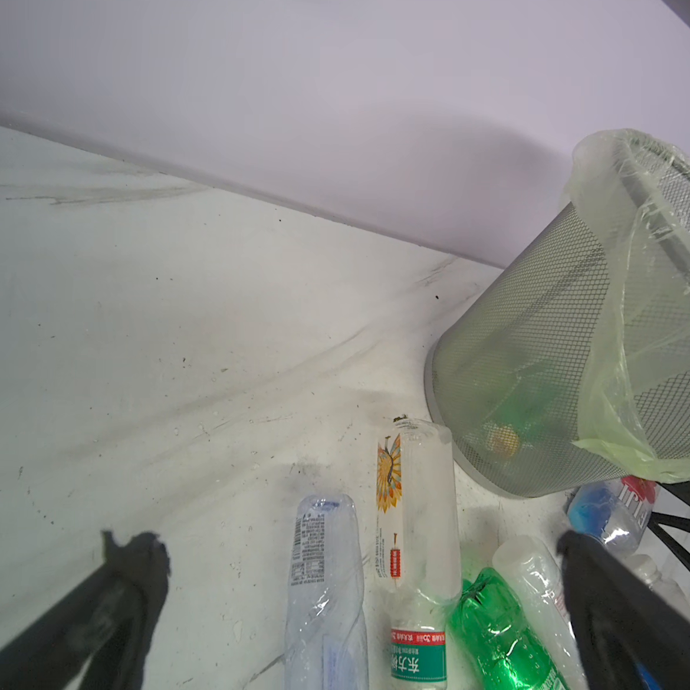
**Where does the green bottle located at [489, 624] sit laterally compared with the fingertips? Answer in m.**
Right by 0.098 metres.

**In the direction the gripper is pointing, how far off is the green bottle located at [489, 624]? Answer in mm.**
~124 millimetres.

